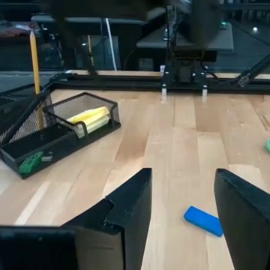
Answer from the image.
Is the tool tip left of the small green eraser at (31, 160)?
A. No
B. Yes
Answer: A.
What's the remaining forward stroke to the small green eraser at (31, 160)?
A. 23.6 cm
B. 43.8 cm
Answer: A.
